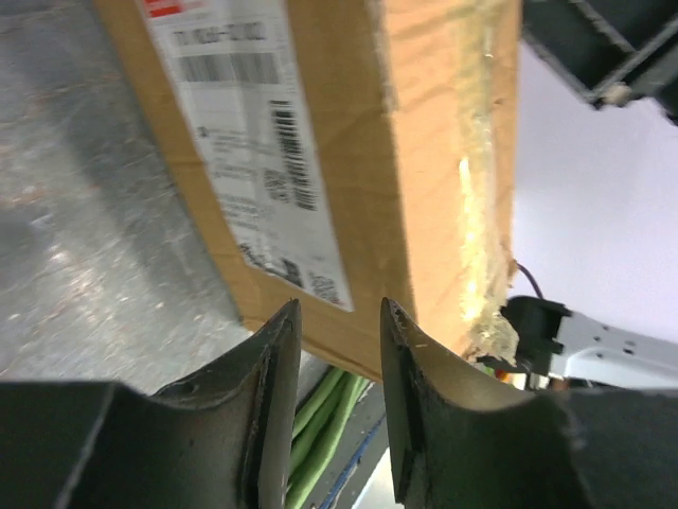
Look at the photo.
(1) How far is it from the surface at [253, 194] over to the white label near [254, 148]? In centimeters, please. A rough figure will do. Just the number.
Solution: 2
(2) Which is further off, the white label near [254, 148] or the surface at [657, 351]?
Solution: surface at [657, 351]
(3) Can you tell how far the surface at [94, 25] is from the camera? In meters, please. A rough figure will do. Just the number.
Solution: 0.17
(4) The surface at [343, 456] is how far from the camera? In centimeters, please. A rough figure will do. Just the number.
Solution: 41
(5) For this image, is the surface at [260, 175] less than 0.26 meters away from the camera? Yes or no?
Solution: Yes
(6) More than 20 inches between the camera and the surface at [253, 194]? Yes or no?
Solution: No
